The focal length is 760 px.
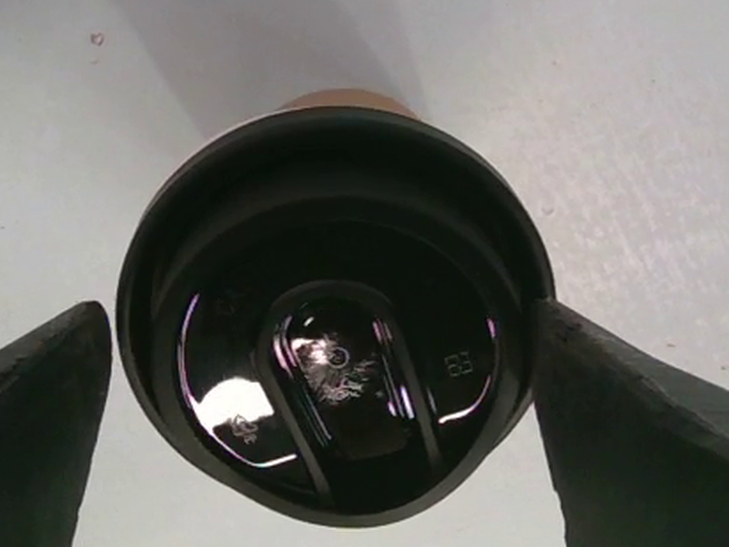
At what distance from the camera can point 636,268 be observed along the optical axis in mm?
254

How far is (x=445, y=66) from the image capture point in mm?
229

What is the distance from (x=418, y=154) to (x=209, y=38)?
11.3 centimetres

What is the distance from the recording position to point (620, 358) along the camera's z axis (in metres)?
0.113

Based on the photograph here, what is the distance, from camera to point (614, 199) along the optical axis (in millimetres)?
245

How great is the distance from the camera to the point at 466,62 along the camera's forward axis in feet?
0.749

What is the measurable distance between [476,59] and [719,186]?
0.087 meters

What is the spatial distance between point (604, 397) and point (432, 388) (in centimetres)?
4.1

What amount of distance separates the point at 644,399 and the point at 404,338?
2.08 inches

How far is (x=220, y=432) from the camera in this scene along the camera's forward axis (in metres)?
0.151

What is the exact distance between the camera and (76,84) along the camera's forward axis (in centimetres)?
23.4

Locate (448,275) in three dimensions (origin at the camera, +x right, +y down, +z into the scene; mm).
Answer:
(15, 0, 140)

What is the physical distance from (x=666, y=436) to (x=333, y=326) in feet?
0.215

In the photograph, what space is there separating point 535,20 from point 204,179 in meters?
0.127

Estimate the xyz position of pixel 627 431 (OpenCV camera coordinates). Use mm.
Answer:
(35, 21, 104)

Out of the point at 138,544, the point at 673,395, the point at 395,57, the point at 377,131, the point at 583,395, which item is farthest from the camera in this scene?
the point at 138,544

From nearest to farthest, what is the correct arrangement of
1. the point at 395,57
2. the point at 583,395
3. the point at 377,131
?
1. the point at 583,395
2. the point at 377,131
3. the point at 395,57

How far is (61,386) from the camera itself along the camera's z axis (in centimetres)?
11.9

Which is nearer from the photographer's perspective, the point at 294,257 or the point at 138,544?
the point at 294,257

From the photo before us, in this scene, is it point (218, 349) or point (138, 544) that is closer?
point (218, 349)

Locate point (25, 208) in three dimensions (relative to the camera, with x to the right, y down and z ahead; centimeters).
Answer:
(-11.5, -2.2, 25.1)

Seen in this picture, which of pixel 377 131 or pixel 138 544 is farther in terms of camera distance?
pixel 138 544

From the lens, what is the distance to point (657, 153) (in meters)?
0.238
